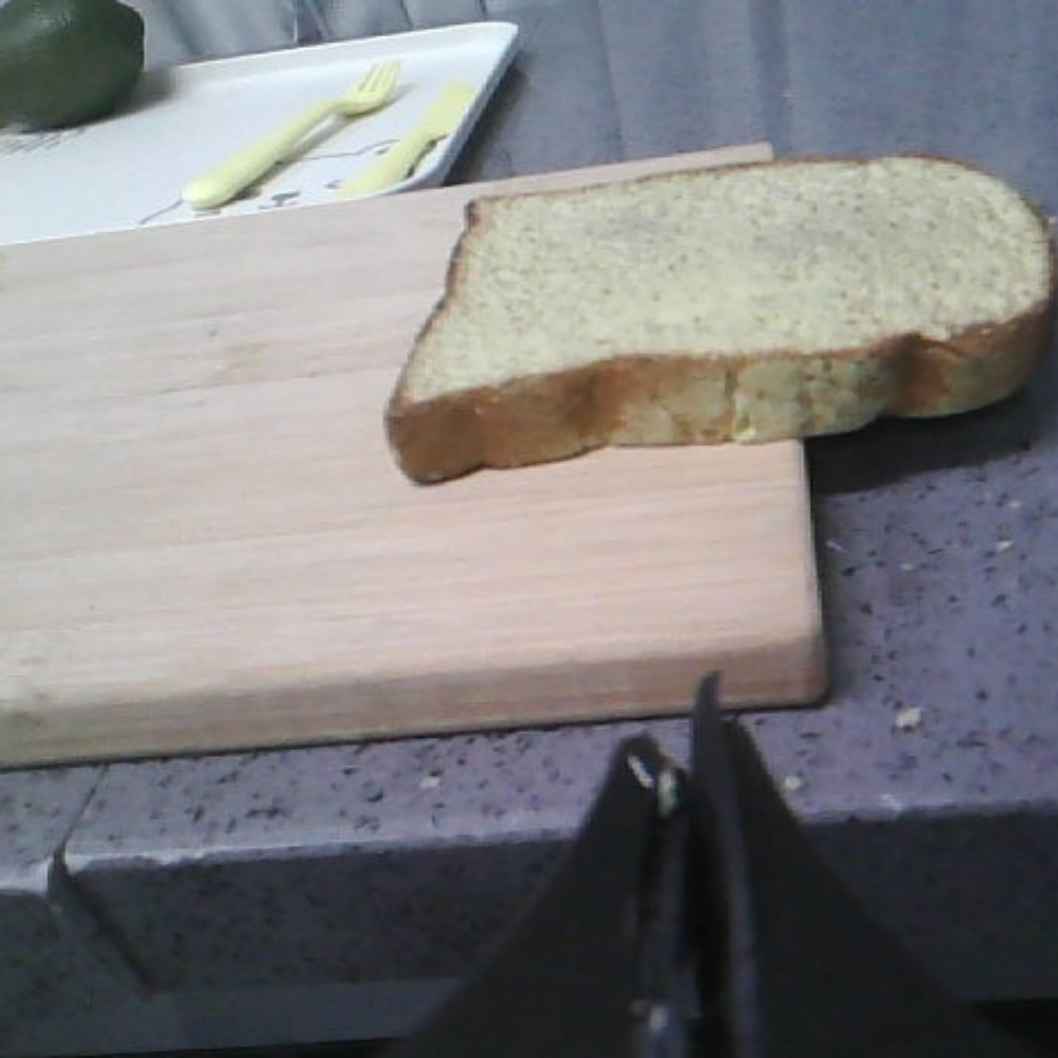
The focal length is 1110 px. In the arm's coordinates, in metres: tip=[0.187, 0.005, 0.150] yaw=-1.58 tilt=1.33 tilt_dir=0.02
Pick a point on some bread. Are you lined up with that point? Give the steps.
Bread: pixel (728, 291)
Going straight down, the gripper lands at: (747, 1047)
Gap right in the image ≈ 0.011 m
Gap up in the image ≈ 0.150 m
Image right, in the arm's axes = (cos(yaw), sin(yaw)) = (cos(-1.58), sin(-1.58)) = (-0.009, -1.000)
Image up, in the arm's axes = (-sin(yaw), cos(yaw)) = (1.000, -0.009)
Move = gap right × image right + gap up × image up = 0.011 × (-0.009, -1.000) + 0.150 × (1.000, -0.009) = (0.150, -0.012) m
Target = tip + move = (0.187, 0.005) + (0.150, -0.012) = (0.337, -0.007) m
Distance to move = √(0.150² + (-0.012)²) = 0.150 m
Lined up (within 0.02 m)? 0.150 ≥ 0.02, so no
